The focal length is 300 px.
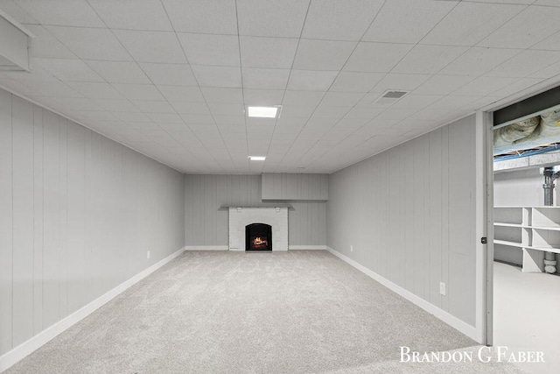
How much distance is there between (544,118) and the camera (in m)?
3.10

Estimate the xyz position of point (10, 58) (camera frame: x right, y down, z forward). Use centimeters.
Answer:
(-145, -69, 162)

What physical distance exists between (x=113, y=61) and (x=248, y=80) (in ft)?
2.87

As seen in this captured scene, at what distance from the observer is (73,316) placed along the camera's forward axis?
3.25 m

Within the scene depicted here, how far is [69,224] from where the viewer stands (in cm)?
323

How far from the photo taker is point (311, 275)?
5.57m

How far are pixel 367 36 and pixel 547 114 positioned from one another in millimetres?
2637

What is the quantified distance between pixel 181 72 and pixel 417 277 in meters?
3.70

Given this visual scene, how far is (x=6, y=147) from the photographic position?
95.1 inches

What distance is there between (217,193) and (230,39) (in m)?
7.16

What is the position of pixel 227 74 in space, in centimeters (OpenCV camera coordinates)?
(-37, -78, 210)

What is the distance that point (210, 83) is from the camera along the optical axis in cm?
224

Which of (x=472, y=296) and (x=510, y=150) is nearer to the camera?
(x=472, y=296)

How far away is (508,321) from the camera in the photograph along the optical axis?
343 centimetres

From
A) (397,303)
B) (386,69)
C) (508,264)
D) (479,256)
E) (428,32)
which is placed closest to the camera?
(428,32)

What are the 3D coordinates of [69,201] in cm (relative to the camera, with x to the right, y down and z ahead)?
(-226, 16, 324)

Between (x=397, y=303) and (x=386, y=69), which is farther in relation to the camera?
(x=397, y=303)

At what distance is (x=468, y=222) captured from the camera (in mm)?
3076

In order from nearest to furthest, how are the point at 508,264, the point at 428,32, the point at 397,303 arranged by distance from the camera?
the point at 428,32, the point at 397,303, the point at 508,264

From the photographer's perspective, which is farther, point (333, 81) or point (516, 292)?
point (516, 292)

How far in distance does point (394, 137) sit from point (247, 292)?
305 centimetres

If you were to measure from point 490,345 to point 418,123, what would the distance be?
90.1 inches

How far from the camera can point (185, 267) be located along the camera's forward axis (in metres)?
6.20
